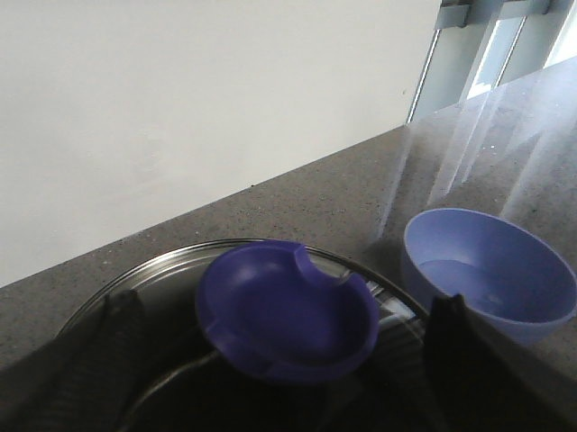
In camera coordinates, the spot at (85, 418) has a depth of eighty-eight millimetres.
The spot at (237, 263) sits one hundred sixty-six millimetres from the camera.
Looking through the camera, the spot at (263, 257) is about one hundred seventy-two millimetres away.
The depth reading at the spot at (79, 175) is three hundred sixty-eight millimetres.
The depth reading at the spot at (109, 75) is three hundred forty-two millimetres.
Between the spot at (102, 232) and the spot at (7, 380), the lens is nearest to the spot at (7, 380).
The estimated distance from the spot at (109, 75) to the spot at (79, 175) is eighty-seven millimetres.
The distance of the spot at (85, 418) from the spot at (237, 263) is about eighty-three millimetres.
